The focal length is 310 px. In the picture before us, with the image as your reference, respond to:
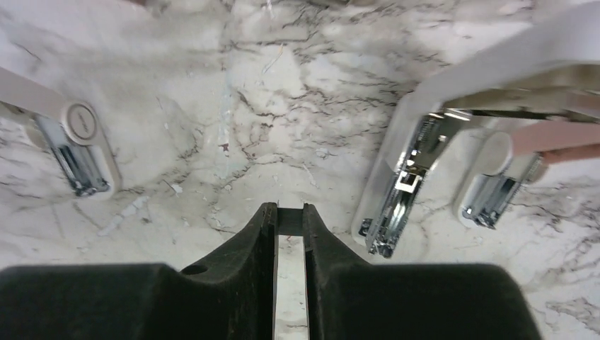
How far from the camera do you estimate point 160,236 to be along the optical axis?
8.81 inches

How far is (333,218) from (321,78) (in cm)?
9.4

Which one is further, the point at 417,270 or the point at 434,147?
the point at 434,147

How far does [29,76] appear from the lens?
182 mm

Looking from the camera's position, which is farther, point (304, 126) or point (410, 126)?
point (304, 126)

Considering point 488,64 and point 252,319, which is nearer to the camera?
point 252,319

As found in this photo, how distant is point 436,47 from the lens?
0.558 ft

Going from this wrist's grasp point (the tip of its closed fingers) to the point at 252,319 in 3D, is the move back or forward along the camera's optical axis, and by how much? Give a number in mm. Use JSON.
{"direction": "back", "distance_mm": 78}

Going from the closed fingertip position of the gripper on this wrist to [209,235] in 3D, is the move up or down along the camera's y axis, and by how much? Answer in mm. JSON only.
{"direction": "down", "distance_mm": 27}

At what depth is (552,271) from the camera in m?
0.23

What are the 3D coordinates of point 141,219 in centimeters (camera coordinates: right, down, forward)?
(-11.5, 3.4, 21.8)

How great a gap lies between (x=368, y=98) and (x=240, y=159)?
88mm

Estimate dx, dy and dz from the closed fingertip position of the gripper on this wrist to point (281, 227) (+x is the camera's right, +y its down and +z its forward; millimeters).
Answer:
(-5, 8, 1)

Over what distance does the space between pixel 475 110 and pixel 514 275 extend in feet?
0.56

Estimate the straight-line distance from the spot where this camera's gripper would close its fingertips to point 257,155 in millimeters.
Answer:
61

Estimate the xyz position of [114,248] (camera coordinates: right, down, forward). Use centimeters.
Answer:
(-14.1, 5.7, 22.9)

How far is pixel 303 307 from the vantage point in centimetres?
24.6

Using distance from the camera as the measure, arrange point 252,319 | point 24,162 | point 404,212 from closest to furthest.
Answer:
point 252,319 < point 404,212 < point 24,162

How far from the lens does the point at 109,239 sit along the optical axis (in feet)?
0.74

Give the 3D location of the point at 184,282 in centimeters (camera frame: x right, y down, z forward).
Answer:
(-1.6, 1.5, 4.0)

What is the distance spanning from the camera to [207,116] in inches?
7.43

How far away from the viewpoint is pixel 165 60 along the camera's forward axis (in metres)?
0.18

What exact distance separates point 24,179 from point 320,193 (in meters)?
0.20

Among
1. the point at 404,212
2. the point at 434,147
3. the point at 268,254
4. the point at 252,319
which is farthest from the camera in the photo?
the point at 404,212

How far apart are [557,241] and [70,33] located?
1.120ft

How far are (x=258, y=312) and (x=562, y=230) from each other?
0.770 feet

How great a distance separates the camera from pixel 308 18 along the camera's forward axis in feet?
0.55
